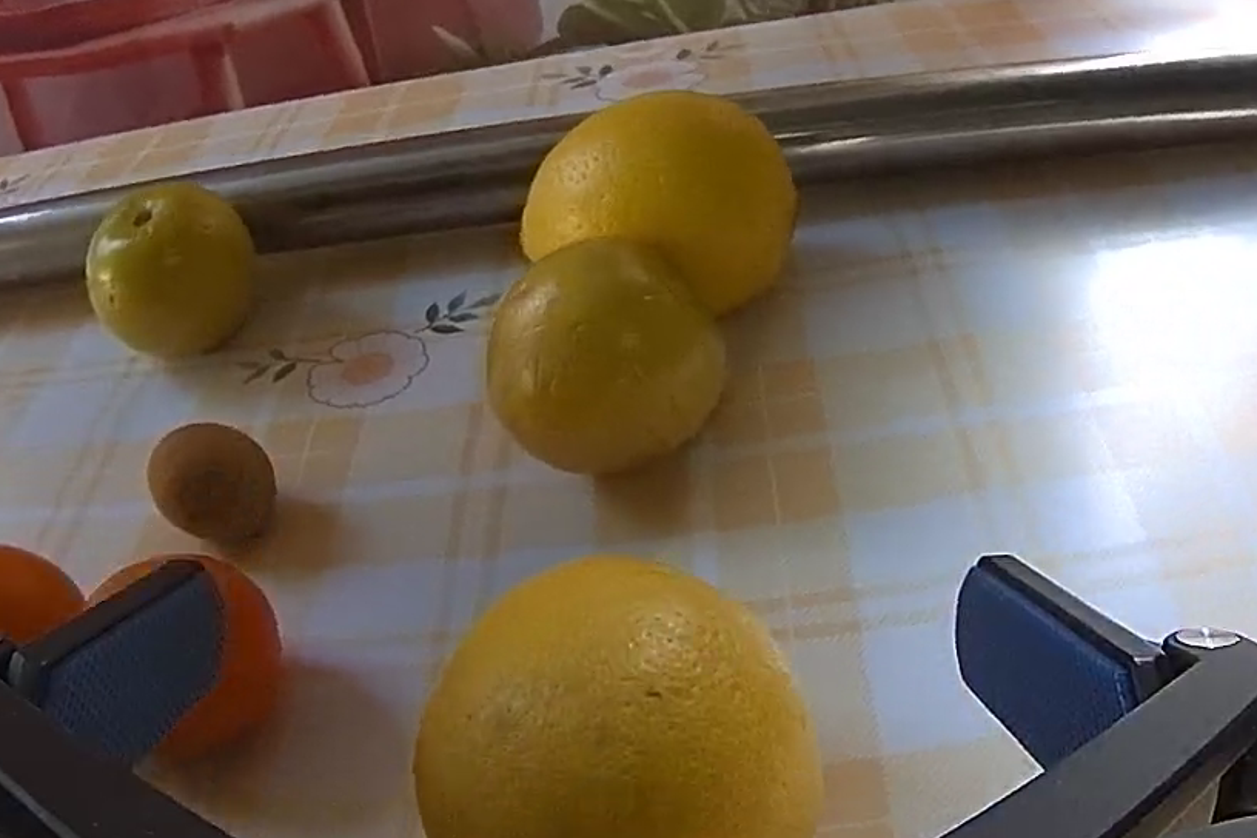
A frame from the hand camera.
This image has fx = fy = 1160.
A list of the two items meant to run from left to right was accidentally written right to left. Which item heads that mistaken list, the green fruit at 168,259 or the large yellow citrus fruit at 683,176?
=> The large yellow citrus fruit.
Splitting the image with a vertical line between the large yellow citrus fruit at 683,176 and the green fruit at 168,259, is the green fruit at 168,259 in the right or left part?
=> Left.
